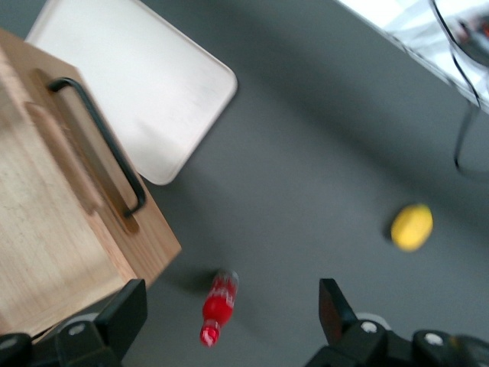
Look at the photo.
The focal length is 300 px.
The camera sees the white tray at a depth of 57.0cm.
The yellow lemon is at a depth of 53.7cm.
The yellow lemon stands 4.8cm high.
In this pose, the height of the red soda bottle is 18.6cm.
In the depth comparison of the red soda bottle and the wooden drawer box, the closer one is the wooden drawer box.
